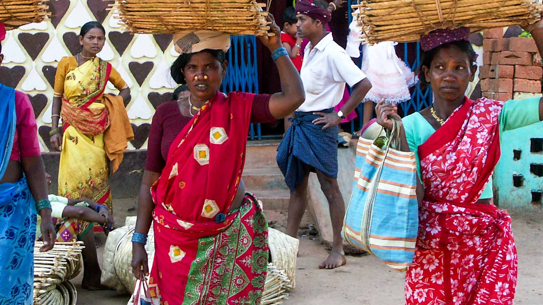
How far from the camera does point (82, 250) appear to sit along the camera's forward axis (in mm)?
5866

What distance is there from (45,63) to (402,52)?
3.80m

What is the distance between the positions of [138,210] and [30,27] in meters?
5.22

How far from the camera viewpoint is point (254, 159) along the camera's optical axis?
857 cm

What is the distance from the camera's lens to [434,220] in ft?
10.6

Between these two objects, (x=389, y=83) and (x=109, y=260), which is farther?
(x=389, y=83)

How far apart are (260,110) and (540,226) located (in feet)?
16.4

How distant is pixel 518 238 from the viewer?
289 inches

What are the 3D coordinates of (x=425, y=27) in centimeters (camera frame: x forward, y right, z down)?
(317, 59, -48)

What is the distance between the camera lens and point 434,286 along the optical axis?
3.28 meters

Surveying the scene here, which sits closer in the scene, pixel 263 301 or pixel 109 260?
pixel 263 301

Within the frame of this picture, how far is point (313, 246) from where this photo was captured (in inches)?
281

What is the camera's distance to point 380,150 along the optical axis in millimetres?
3143

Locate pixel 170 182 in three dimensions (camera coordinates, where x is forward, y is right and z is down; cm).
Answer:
(343, -42, 12)

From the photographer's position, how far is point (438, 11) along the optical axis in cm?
304

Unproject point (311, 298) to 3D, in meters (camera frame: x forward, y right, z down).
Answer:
(5.64, 0.27, 1.00)

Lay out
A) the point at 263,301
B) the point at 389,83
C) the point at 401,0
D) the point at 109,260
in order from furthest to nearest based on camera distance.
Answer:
the point at 389,83 → the point at 109,260 → the point at 263,301 → the point at 401,0

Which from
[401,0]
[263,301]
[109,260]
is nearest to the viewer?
[401,0]

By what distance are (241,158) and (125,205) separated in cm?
511

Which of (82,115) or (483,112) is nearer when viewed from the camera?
(483,112)

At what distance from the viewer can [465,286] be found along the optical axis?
10.7 feet

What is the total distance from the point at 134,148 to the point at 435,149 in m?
5.72

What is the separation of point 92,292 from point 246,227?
105 inches
